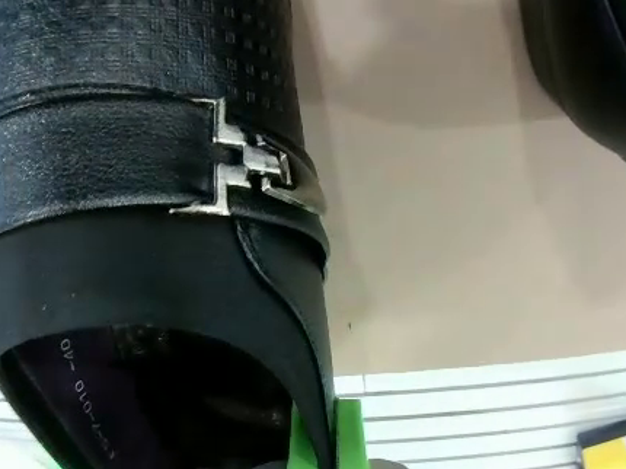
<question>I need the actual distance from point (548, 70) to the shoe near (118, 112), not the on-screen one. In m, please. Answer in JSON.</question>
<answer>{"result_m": 0.148}</answer>
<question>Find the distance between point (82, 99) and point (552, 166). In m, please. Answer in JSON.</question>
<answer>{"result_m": 0.173}</answer>
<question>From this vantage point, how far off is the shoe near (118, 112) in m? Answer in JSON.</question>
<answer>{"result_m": 0.081}</answer>
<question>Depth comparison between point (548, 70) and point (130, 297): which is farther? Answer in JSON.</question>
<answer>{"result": "point (548, 70)"}</answer>
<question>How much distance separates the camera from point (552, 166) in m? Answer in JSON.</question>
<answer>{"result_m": 0.193}</answer>
